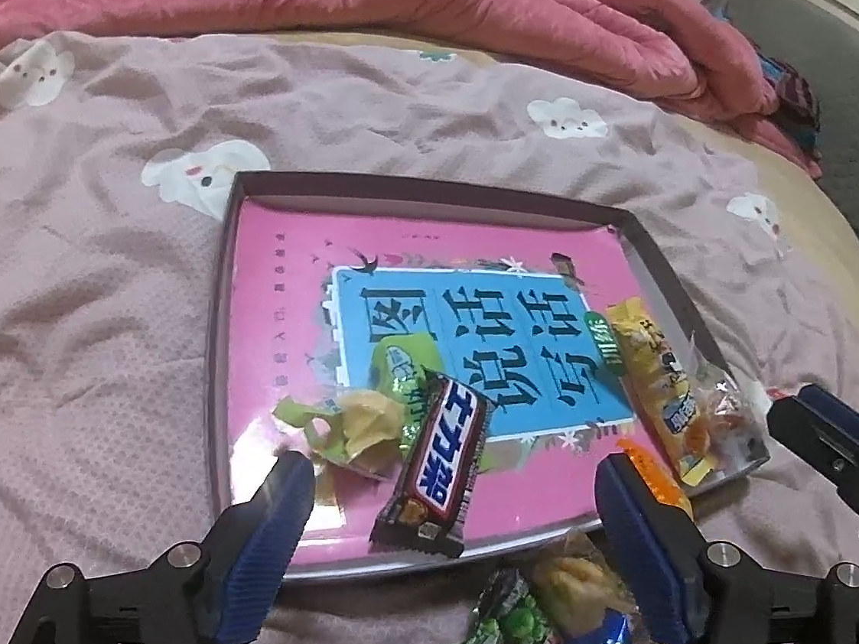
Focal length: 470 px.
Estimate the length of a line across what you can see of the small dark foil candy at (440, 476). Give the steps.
Real size ≈ 7.2 cm
Edges: (414, 549), (473, 389)
Size in pixels = √((473 − 414)² + (549 − 389)²) = 171 px
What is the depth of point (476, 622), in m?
0.155
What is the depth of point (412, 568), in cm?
15.2
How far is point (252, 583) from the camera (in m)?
0.075
